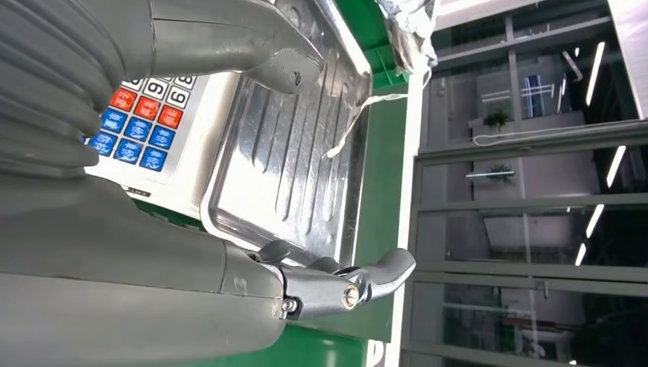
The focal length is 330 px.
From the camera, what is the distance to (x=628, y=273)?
6.752 ft

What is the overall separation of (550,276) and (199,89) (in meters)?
2.70

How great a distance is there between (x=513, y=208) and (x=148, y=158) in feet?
9.24

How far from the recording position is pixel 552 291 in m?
2.22

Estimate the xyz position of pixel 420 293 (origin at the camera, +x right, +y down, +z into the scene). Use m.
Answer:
(0.774, 0.885, 2.659)

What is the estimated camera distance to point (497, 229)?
2.56 metres

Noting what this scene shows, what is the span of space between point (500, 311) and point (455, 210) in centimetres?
81.9

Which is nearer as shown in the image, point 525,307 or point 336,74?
point 336,74

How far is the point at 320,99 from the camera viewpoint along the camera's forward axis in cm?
39.6

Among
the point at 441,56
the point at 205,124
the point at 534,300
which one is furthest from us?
the point at 441,56

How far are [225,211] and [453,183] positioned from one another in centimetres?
285.2

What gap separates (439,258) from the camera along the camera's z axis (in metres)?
2.70

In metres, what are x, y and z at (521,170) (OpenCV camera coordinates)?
(1.552, -0.102, 2.603)

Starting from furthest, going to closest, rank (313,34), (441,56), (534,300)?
(441,56), (534,300), (313,34)

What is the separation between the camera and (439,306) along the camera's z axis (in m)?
2.55

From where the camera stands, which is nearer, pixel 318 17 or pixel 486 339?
pixel 318 17

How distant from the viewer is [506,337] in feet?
7.46

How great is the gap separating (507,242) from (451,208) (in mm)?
482

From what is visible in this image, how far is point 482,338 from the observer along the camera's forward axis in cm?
234.1

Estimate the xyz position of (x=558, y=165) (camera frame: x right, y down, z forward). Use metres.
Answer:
(1.762, -0.133, 2.482)

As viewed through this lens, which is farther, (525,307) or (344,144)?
(525,307)

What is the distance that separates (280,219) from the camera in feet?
1.00

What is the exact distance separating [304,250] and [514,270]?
253.7 cm
